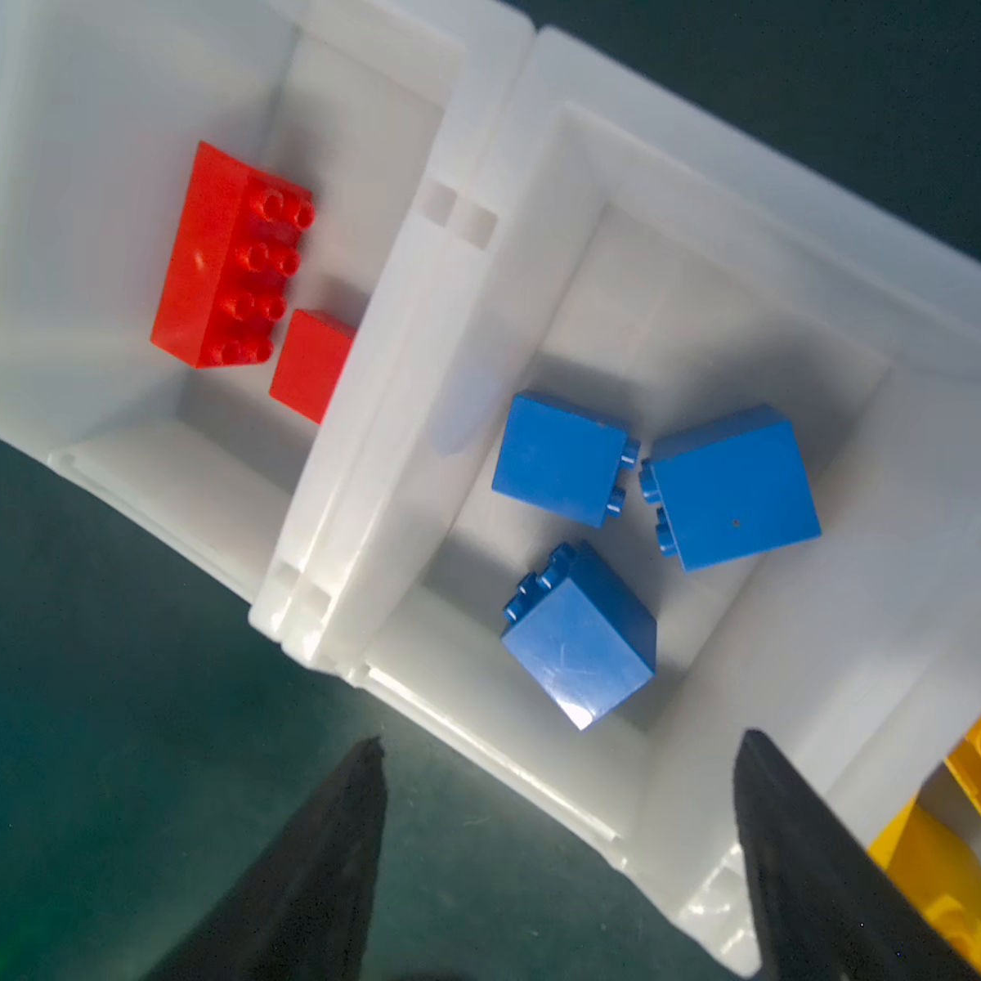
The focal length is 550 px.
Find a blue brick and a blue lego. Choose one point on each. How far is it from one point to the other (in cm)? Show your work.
Blue brick: at (568, 451), depth ≈ 17.5 cm
Blue lego: at (726, 485), depth ≈ 15.2 cm
Gap across the image ≈ 4.3 cm
Depth gap = 17.5 - 15.2 = 2.3 cm
Straight-line distance = sqrt(gap across the image^2 + depth gap^2) = sqrt(4.3^2 + 2.3^2) = 4.9 cm
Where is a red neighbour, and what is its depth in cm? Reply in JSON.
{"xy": [246, 216], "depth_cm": 17.6}
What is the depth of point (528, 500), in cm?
18.1
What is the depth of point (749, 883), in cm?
9.1
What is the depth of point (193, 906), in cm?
27.9
